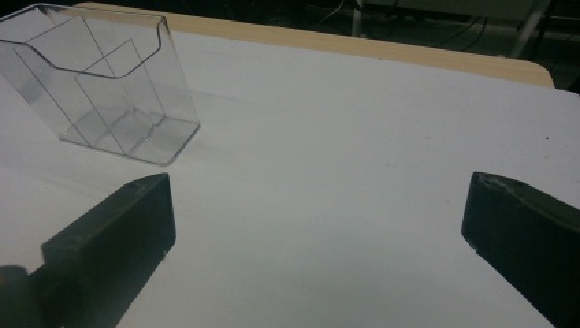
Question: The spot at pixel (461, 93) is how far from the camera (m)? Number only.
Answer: 0.304

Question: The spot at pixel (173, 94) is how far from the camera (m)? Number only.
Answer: 0.236

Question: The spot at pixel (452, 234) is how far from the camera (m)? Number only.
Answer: 0.202

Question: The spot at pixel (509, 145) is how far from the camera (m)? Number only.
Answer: 0.255

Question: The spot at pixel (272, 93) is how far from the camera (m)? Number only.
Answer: 0.317

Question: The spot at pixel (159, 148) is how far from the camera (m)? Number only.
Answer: 0.243

